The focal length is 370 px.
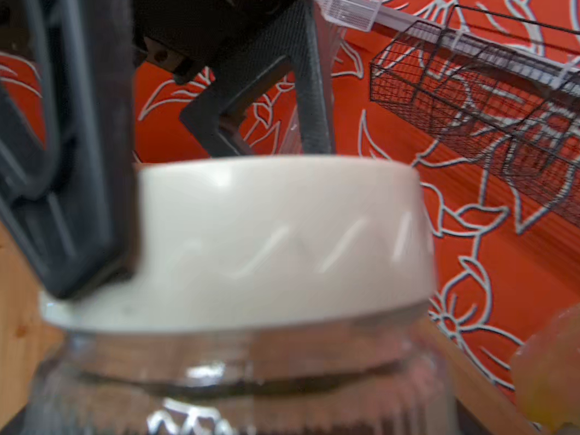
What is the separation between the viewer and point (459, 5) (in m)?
0.59

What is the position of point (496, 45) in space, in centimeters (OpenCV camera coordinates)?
(29.7, -23.7, 55.6)

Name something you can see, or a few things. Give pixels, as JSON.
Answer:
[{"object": "lid", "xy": [274, 239]}, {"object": "jar", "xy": [241, 421]}]

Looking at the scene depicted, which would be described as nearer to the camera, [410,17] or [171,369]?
[171,369]

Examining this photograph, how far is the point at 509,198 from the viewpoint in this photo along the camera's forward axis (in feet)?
1.98

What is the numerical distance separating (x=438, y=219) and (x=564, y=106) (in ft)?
0.79

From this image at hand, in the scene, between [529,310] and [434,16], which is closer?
[529,310]

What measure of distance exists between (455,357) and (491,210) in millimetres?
220

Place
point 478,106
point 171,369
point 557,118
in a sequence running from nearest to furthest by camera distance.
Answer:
point 171,369 → point 557,118 → point 478,106

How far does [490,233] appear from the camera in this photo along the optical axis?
0.63 m

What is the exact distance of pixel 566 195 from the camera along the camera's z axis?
0.55 metres

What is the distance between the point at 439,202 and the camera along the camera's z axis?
69.0 cm

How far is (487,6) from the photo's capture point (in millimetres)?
594

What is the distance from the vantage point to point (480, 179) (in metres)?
0.63

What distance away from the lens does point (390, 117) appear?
757 mm

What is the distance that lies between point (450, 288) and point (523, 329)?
110mm

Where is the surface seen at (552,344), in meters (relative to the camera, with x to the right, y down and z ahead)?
(0.171, 0.076, 0.280)

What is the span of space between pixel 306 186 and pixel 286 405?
0.087 ft
